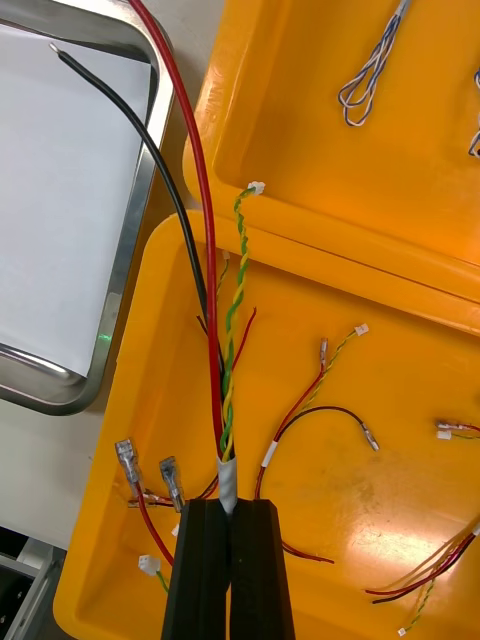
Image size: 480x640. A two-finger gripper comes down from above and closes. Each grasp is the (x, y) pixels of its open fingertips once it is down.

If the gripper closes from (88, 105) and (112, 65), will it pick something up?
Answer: Yes

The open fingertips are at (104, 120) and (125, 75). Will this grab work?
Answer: Yes

